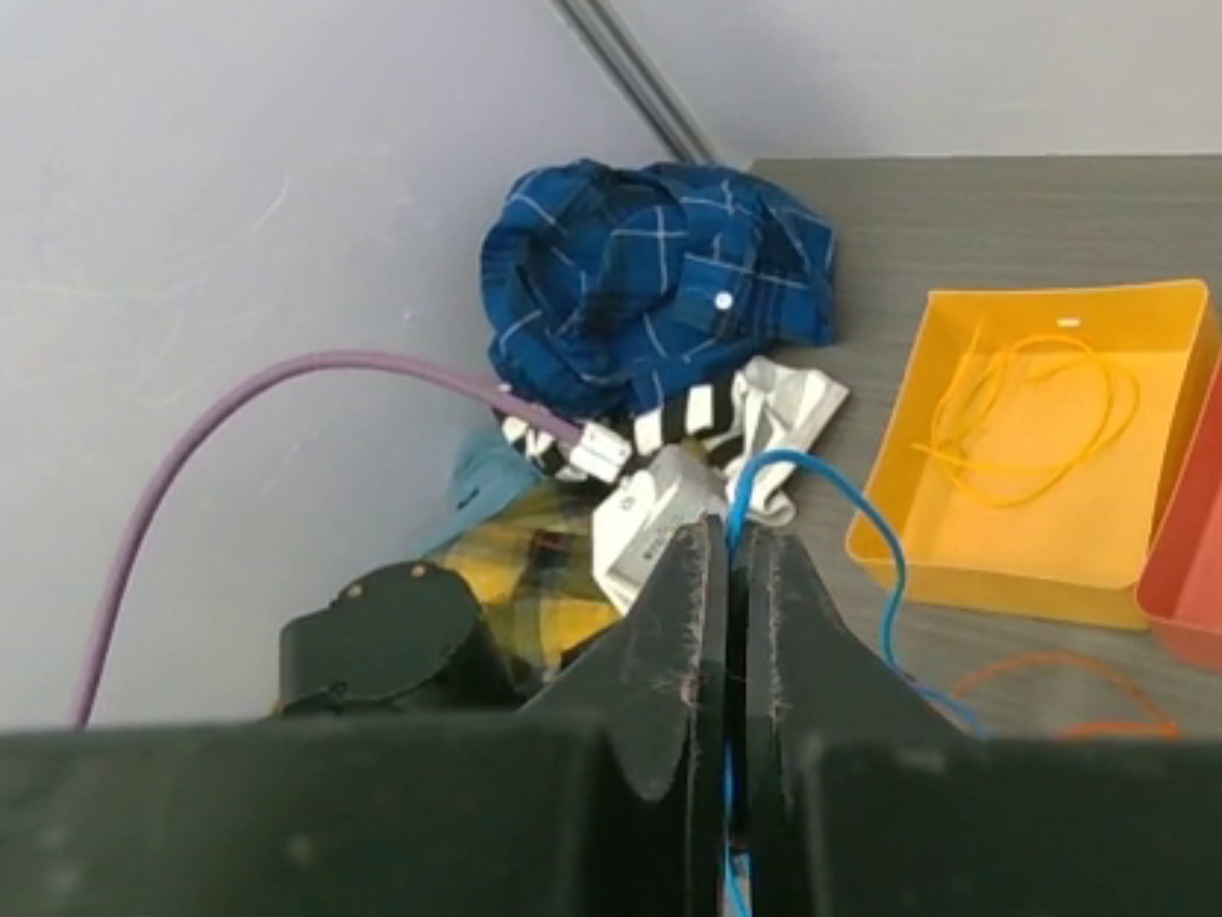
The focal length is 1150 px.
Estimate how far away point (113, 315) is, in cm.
74.6
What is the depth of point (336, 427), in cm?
87.6
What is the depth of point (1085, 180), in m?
0.850
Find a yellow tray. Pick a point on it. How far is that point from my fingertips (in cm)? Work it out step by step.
Where the fingertips would meet: pixel (746, 555), depth ≈ 14.9 cm
Yellow tray: pixel (1067, 580), depth ≈ 60.7 cm
Ahead = object depth − fingertip depth = 60.7 − 14.9 = 45.8 cm
Right of the fingertips ≈ 16.1 cm
Down from the fingertips ≈ 6.9 cm
Straight-line distance = √(ahead² + right² + down²) = √(45.8² + 16.1² + 6.9²) = 49.0 cm
